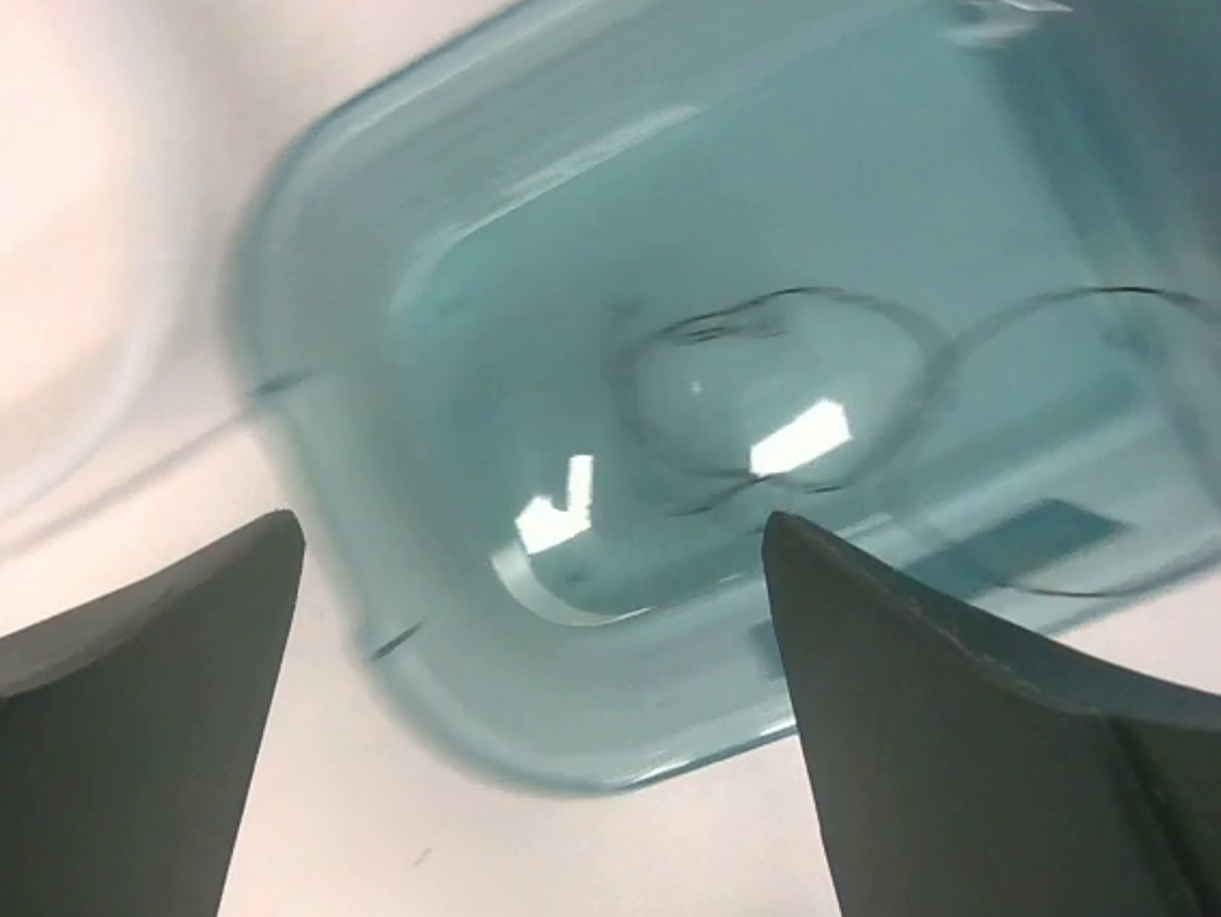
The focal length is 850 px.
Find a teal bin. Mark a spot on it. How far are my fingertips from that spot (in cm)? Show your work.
Where the fingertips would meet: at (531, 532), depth ~ 14.9 cm
Teal bin: at (762, 223), depth ~ 36.1 cm
Forward = object depth - fingertip depth = 36.1 - 14.9 = 21.2 cm
Right of the fingertips ~ 9.7 cm
Down from the fingertips ~ -10.7 cm
Distance = sqrt(forward**2 + right**2 + down**2) = sqrt(21.2**2 + 9.7**2 + (-10.7)**2) = 25.7 cm
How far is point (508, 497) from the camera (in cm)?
37.5
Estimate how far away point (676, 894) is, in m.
0.365
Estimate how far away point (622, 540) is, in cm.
36.8
